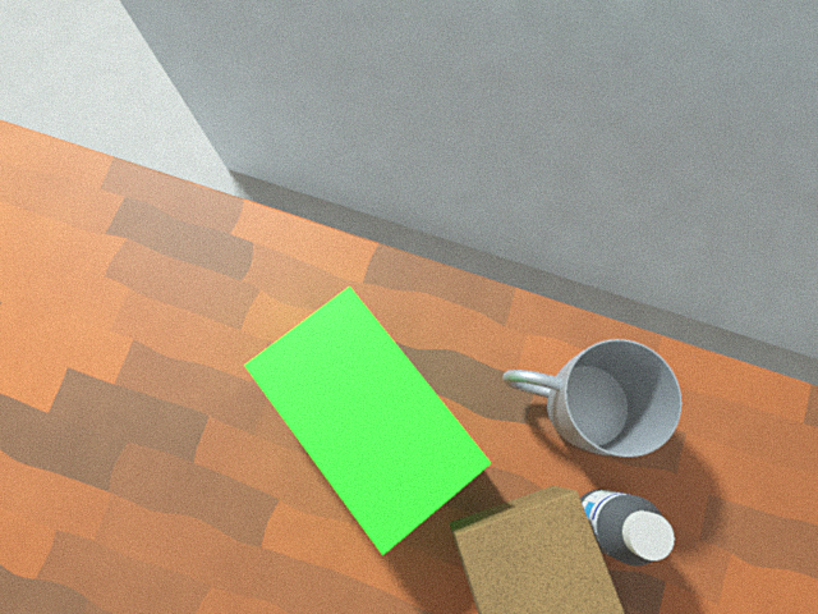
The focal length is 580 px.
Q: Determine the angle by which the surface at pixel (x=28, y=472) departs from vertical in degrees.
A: 90 degrees
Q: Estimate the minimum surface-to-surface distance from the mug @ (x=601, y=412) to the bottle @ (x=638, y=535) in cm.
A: 2.8 centimetres
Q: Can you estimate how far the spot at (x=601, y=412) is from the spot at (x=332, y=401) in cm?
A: 24.1 centimetres
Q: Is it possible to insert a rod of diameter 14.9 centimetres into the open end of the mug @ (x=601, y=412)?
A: no
